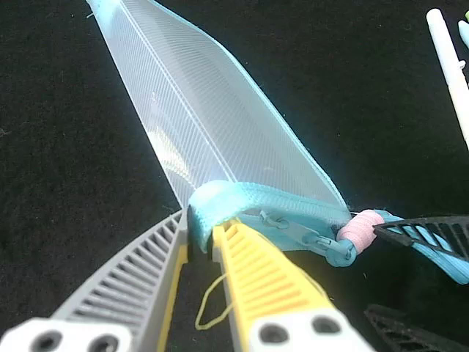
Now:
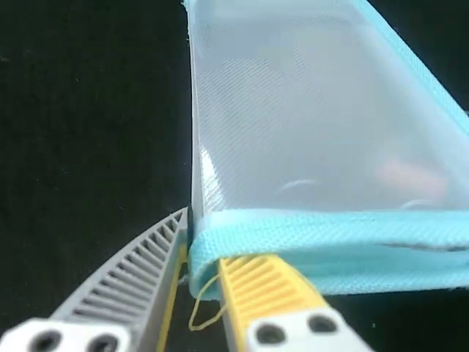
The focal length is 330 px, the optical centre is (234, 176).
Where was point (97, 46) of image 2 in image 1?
[78, 107]
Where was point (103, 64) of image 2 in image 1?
[84, 118]
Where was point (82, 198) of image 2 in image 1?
[76, 224]
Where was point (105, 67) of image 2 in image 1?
[86, 119]
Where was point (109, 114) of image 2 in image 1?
[92, 152]
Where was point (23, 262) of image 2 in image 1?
[28, 291]
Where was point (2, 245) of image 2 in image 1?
[10, 280]
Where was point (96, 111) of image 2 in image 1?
[81, 152]
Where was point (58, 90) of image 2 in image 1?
[49, 145]
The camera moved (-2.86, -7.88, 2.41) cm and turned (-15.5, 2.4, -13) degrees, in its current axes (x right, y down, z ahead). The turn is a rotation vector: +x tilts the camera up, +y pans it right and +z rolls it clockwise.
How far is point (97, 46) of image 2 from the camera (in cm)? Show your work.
Match in image 1: (78, 107)
Lens distortion: small
Without the rotation = (78, 107) rotated by (15.5, -2.4, 13) degrees = (74, -38)
Shift in y = -38 - 46 = -84 px
Pixels from centre = -38 - 176 = -214 px
Depth = (focal length * move down - pixels from centre * move ahead) / shift = (330 * (-7.88) - (-214) * 2.41) / (-84) = (-2600.4 - (-515.74)) / (-84) = -2084.66 / (-84) = 24.8 cm
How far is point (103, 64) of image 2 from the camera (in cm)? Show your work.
Match in image 1: (84, 118)
Lens distortion: small
Without the rotation = (84, 118) rotated by (15.5, -2.4, 13) degrees = (80, -23)
Shift in y = -23 - 64 = -87 px
Pixels from centre = -23 - 176 = -199 px
Depth = (focal length * move down - pixels from centre * move ahead) / shift = (330 * (-7.88) - (-199) * 2.41) / (-87) = (-2600.4 - (-479.59)) / (-87) = -2120.81 / (-87) = 24.4 cm
